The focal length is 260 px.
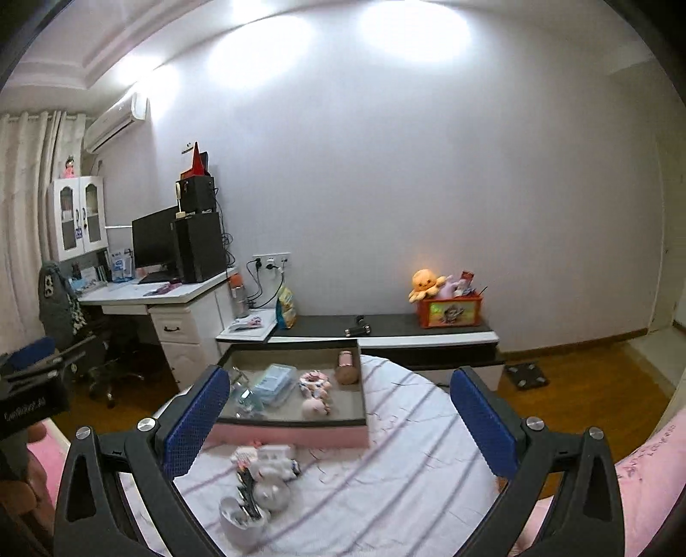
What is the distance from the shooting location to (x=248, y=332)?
4.418ft

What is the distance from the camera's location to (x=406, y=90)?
1.141m

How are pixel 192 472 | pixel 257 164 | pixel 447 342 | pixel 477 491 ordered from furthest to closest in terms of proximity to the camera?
1. pixel 257 164
2. pixel 447 342
3. pixel 192 472
4. pixel 477 491

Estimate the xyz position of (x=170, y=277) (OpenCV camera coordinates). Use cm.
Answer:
(-107.2, -10.6, 145.3)

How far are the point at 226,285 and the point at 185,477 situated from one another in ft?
4.313

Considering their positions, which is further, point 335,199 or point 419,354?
point 335,199

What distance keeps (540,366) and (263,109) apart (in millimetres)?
2467

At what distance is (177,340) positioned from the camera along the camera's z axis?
1180 millimetres

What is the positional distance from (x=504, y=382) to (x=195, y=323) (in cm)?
178.2

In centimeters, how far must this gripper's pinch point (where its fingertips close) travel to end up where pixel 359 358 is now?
35.1

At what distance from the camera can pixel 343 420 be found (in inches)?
12.59

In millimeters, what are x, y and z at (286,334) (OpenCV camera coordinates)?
(-274, 220, 1383)

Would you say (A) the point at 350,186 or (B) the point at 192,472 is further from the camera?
(A) the point at 350,186

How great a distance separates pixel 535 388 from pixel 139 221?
2829 mm

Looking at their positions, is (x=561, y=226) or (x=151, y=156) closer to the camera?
(x=561, y=226)

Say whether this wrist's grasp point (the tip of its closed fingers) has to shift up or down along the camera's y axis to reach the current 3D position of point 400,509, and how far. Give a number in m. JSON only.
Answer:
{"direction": "down", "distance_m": 0.214}

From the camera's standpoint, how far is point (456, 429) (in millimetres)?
332

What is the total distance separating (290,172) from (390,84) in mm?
798

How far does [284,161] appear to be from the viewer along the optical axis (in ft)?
4.461

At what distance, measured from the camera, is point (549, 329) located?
142.4 centimetres

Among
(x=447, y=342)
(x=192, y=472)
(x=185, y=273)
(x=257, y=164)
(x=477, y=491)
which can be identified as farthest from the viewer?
(x=257, y=164)

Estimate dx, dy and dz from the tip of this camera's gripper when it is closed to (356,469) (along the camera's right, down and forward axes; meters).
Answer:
(0.024, 0.197, 0.164)

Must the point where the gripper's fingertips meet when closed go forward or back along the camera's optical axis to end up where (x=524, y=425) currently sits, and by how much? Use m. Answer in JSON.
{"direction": "back", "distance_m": 0.069}

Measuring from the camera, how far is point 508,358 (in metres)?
1.514

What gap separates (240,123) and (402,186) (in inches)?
42.06

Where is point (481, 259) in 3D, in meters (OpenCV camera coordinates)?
(0.838, -0.197, 1.376)

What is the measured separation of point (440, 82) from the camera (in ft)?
3.576
